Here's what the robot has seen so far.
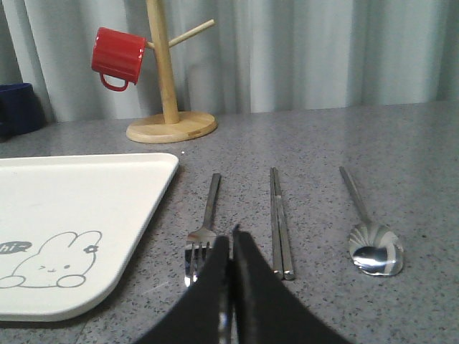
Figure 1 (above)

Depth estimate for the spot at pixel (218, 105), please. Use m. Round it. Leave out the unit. 0.66
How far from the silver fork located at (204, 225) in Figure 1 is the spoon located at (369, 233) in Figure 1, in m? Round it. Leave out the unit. 0.13
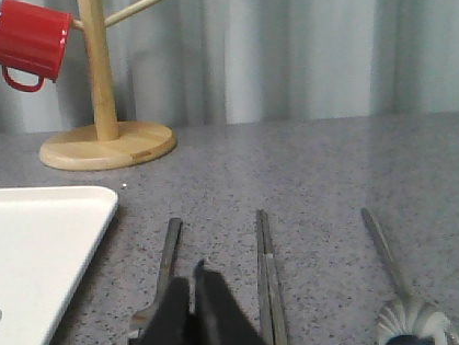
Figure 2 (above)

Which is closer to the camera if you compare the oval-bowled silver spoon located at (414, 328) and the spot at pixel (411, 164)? oval-bowled silver spoon located at (414, 328)
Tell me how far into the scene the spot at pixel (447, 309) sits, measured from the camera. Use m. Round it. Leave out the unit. 0.30
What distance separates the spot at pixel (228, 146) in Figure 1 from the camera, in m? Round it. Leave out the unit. 0.50
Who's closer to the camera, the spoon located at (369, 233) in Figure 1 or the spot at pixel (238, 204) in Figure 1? spoon located at (369, 233) in Figure 1
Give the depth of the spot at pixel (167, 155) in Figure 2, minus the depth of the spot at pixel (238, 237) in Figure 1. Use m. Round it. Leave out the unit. 0.45
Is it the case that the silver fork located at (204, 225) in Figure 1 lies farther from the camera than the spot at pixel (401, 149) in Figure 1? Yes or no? No
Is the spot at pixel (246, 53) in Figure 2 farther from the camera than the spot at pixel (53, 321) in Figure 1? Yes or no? Yes
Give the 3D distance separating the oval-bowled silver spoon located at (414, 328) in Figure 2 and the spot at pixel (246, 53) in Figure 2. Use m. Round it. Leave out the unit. 0.43
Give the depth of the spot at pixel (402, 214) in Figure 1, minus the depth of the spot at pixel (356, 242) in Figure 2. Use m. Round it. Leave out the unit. -0.06
